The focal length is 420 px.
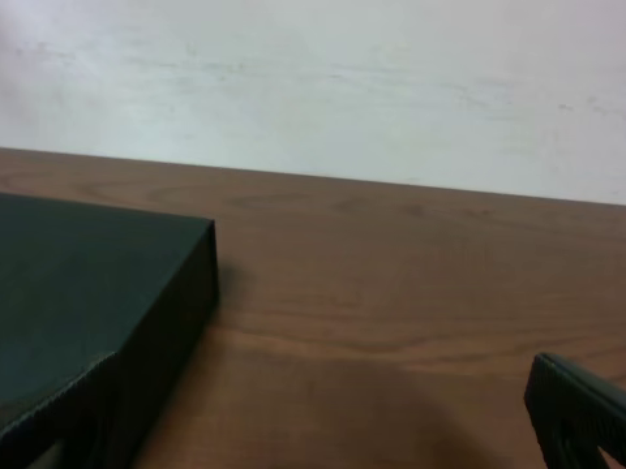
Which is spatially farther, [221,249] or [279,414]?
[221,249]

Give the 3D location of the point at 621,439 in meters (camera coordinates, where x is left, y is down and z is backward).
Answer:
(-0.049, 0.032, -0.065)

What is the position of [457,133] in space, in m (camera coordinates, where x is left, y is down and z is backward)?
(-0.198, -0.138, -0.574)

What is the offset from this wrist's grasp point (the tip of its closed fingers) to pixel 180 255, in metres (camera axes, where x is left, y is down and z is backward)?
(0.090, -0.020, -0.190)

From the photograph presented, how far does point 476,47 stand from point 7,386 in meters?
0.559

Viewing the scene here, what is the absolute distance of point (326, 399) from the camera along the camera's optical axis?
0.289 m

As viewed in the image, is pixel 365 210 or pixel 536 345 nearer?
pixel 536 345

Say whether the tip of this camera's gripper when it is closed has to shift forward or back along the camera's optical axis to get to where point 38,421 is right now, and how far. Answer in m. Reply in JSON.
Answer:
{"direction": "back", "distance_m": 0.026}

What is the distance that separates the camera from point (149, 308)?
0.240 meters

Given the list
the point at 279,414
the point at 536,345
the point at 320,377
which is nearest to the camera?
the point at 279,414

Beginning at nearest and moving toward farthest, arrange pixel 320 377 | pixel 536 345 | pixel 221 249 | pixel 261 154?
pixel 320 377 → pixel 536 345 → pixel 221 249 → pixel 261 154

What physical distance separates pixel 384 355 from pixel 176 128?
45.0 cm

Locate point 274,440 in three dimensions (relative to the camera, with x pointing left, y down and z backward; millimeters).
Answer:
(24, 128, -261)

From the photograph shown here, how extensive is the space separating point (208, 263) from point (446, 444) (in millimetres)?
210

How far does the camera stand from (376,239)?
1.556 ft

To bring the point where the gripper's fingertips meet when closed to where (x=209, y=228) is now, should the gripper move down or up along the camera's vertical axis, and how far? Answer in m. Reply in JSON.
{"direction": "up", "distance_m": 0.039}

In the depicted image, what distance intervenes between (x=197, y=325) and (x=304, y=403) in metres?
0.101

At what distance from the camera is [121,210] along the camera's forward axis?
0.332 meters

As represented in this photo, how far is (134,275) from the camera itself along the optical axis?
26.4cm

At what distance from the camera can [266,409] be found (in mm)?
280

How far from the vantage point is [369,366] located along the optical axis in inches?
12.45

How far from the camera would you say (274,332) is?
1.117 ft

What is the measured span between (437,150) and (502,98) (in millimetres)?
105

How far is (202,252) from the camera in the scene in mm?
316

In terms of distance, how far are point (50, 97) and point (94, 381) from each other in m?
0.655

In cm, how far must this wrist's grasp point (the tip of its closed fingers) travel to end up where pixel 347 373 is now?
22.6

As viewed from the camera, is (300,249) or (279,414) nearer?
(279,414)
